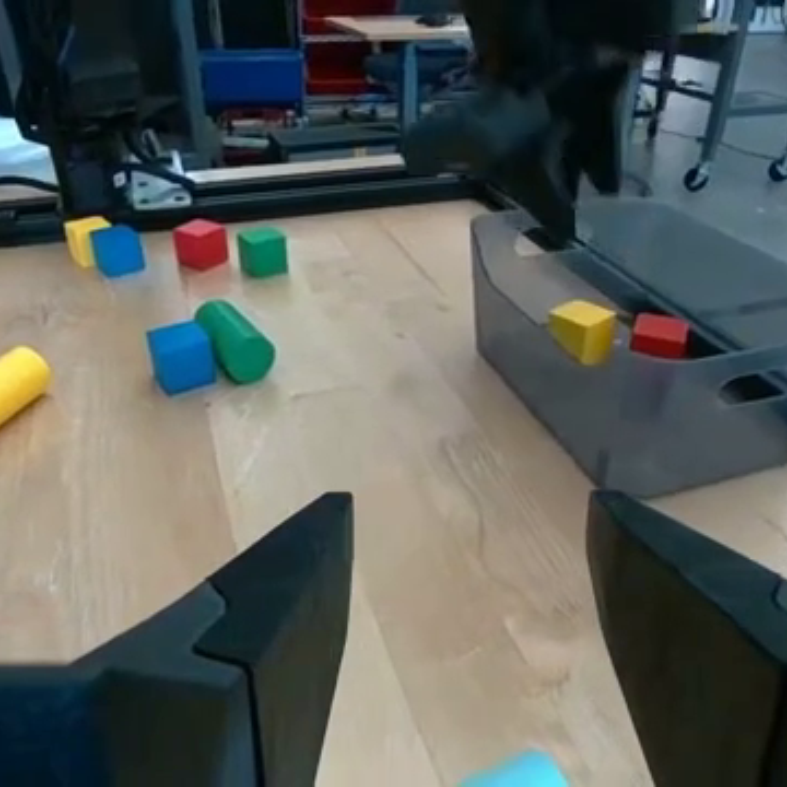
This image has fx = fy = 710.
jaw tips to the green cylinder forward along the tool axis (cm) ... 30.3
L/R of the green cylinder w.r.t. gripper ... left
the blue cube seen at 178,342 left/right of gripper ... left
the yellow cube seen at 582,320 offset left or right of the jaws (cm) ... 9.8 right
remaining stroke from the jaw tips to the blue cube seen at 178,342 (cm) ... 29.8
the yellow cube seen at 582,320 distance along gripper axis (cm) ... 32.3
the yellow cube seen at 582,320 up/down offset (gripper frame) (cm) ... 5.1 down
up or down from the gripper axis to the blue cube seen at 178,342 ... down
